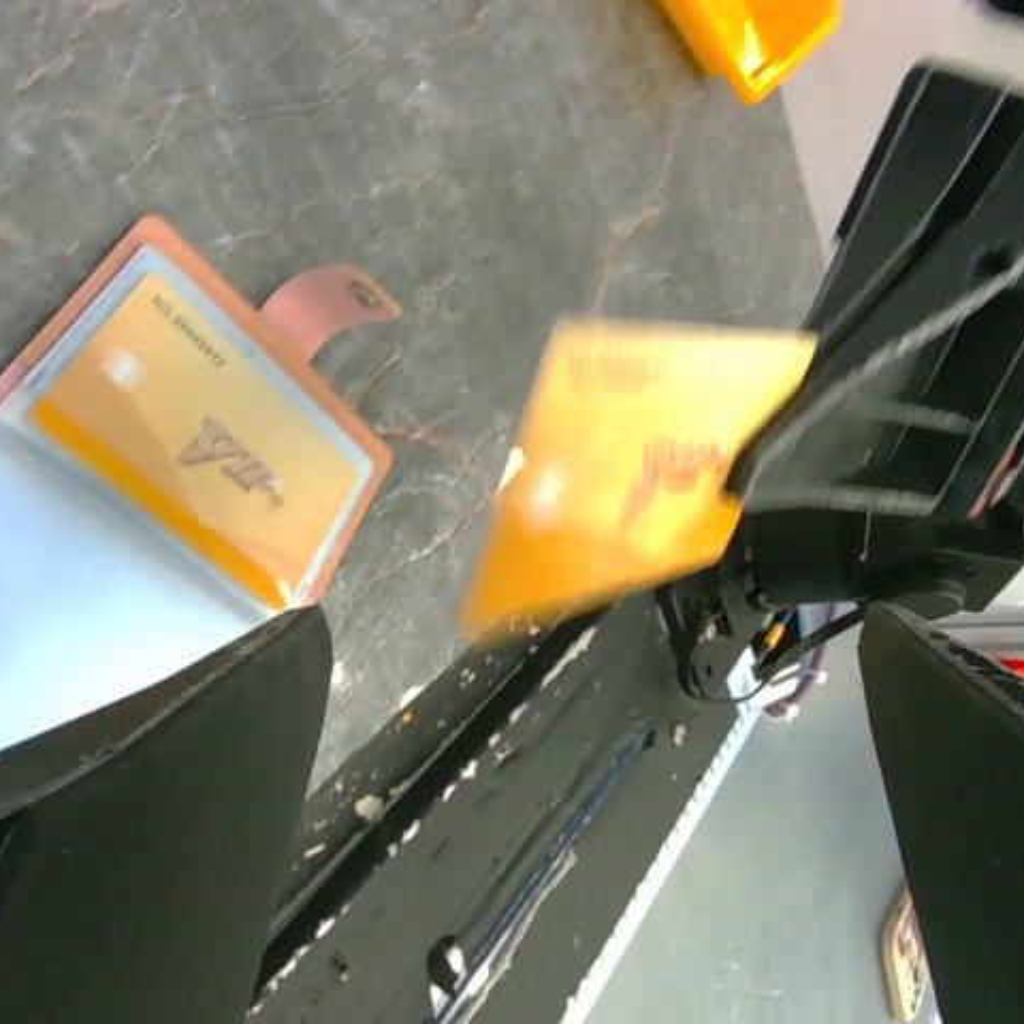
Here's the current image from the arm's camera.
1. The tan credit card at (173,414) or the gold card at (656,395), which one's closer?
The gold card.
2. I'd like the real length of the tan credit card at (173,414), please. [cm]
About 9 centimeters.
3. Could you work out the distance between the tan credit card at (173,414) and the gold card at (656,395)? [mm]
About 150 millimeters.
